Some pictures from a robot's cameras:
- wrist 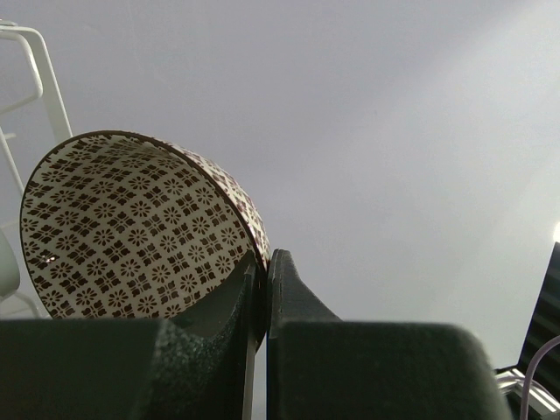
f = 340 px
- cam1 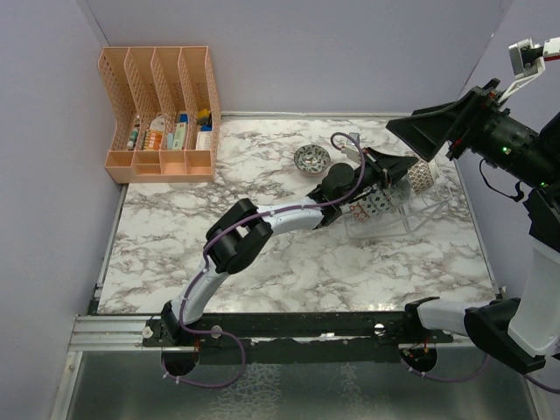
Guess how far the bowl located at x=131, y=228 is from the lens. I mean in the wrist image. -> The bowl located at x=131, y=228 sits about 18.1 cm away.
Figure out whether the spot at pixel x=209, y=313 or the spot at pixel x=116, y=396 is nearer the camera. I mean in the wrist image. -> Going with the spot at pixel x=116, y=396.
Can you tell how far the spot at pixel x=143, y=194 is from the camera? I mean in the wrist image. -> That's 17.3 cm.
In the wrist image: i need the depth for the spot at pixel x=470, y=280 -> Around 63.7 cm.
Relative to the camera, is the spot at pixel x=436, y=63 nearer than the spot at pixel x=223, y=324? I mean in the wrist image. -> No.
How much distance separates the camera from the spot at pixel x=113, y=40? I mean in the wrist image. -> Estimated at 37.7 cm.
